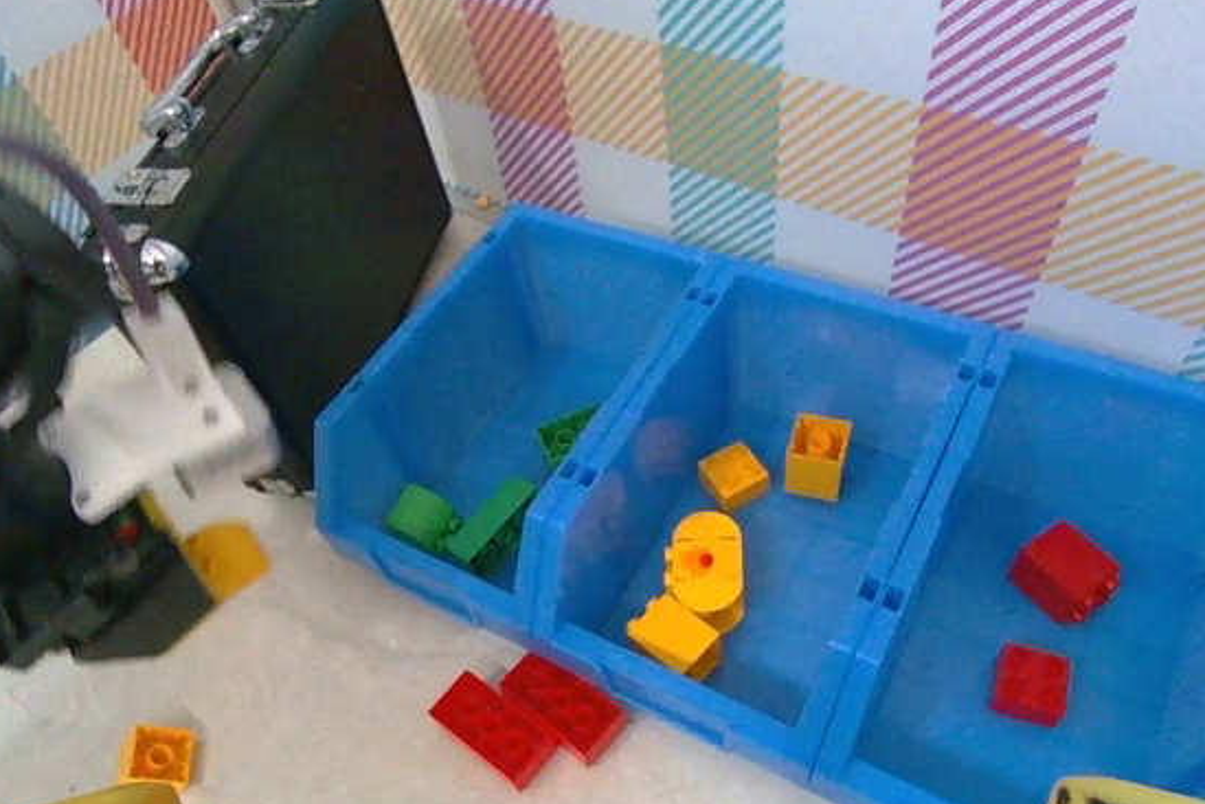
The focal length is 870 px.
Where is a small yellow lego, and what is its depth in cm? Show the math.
Pixel: (159, 752)
Edge pixels: (124, 749), (195, 760)
Apparent size = √((195 - 124)² + (760 - 749)²) = 72 px
Physical size ≈ 4.0 cm
Distance from the camera = focal length × physical size / apparent size = 870 × 4.0 / 72 = 48.3 cm
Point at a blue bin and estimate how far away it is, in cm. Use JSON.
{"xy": [567, 499], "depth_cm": 41.6}
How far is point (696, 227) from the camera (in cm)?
64.5
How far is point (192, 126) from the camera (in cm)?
46.2
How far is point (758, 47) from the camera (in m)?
0.505
